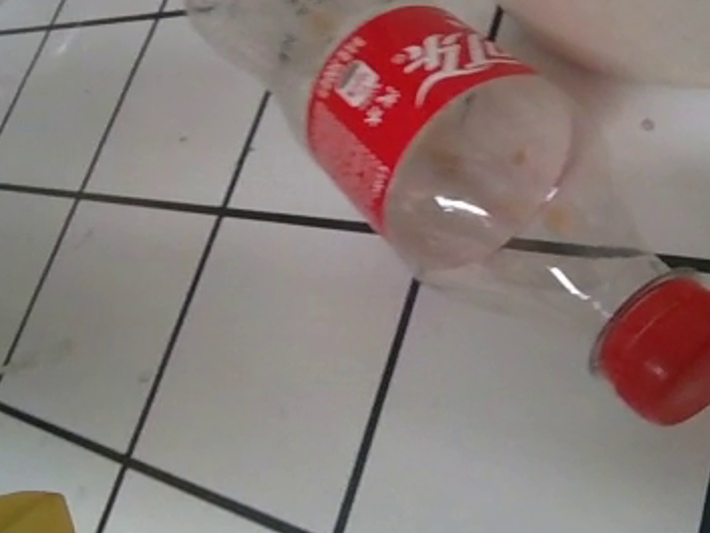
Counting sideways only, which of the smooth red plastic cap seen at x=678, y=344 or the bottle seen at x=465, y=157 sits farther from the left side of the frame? the smooth red plastic cap
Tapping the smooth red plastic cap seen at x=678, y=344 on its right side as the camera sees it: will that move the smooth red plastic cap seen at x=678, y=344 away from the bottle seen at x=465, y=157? no
